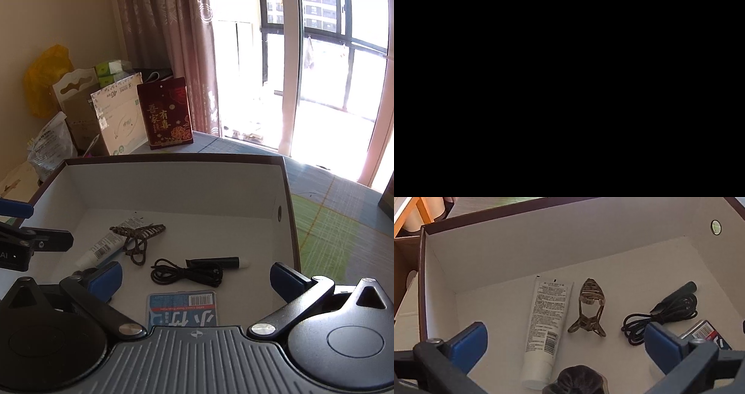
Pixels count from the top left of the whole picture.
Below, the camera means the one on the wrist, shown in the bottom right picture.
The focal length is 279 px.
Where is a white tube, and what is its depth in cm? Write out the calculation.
Pixel: (547, 327)
Endpoints: (527, 331), (560, 338)
Apparent span = √((560 − 527)² + (338 − 331)²) = 34 px
Actual span ≈ 3.5 cm
Distance from the camera = focal length × actual span ÷ apparent span = 279 × 3.5 ÷ 34 = 28.7 cm
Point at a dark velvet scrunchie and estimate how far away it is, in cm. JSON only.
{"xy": [575, 385], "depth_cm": 23.0}
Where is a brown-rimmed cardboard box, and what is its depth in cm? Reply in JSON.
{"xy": [740, 206], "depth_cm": 27.4}
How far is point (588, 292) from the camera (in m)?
0.282
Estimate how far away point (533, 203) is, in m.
0.265
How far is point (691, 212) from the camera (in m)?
0.354
